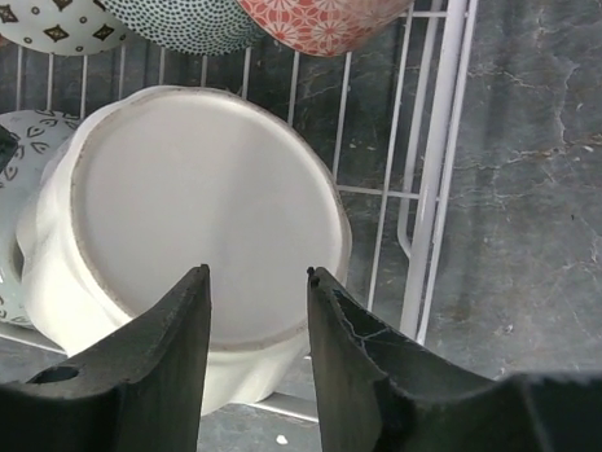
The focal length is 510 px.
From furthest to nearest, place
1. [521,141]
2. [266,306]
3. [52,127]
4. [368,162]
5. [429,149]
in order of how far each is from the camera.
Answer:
[368,162] > [521,141] > [52,127] > [266,306] > [429,149]

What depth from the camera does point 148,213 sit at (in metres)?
0.17

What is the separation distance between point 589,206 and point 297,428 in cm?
21.3

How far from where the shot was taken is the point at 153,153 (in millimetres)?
184

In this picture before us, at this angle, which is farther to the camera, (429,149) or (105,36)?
(105,36)

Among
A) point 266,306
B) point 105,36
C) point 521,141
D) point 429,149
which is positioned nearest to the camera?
point 429,149

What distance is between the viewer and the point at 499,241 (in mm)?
280

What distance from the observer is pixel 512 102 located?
0.890ft

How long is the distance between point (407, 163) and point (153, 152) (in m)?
0.15

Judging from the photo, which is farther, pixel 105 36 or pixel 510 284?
pixel 510 284

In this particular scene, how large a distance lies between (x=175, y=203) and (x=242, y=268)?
0.03 m

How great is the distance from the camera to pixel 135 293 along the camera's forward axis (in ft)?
0.53

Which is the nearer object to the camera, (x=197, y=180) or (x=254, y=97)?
(x=197, y=180)

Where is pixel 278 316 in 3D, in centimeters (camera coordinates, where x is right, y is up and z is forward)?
(-0.8, -3.2, 18.1)

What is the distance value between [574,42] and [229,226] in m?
0.20

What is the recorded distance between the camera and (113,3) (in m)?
0.21

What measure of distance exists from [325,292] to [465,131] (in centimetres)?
19.1

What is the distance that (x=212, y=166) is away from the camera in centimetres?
19.4

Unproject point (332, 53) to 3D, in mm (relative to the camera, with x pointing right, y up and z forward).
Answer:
(13, 72, 212)

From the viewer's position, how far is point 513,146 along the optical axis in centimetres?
27.3

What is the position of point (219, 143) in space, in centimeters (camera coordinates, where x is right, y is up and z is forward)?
(-3.3, 3.3, 20.0)

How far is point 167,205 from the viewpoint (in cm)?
17.9

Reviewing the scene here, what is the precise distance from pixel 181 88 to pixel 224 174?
0.04 metres
